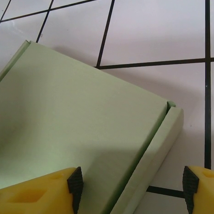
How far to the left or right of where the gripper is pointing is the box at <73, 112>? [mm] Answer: 37 to the left
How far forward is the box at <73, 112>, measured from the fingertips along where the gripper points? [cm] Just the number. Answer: 3.5
